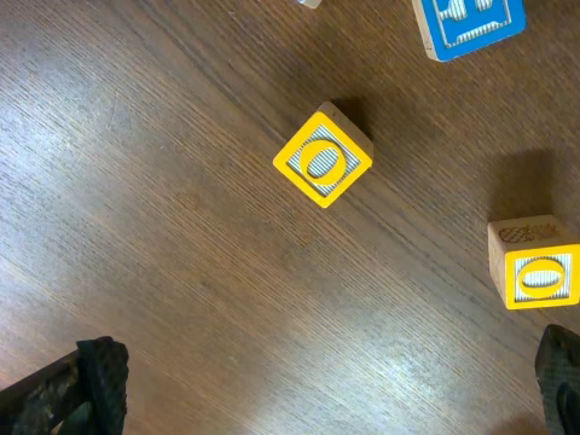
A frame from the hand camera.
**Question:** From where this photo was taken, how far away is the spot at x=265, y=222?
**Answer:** The spot at x=265, y=222 sits about 211 millimetres away.

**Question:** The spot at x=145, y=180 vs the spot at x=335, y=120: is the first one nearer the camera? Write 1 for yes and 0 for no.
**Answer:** 0

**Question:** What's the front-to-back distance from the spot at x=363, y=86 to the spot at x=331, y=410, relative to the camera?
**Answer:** Something like 85 millimetres.

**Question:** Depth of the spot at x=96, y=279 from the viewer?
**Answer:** The spot at x=96, y=279 sits about 252 millimetres away.

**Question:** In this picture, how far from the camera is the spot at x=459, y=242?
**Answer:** It's about 192 millimetres away.

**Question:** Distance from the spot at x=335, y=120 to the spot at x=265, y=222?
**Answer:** Straight line: 75 millimetres.

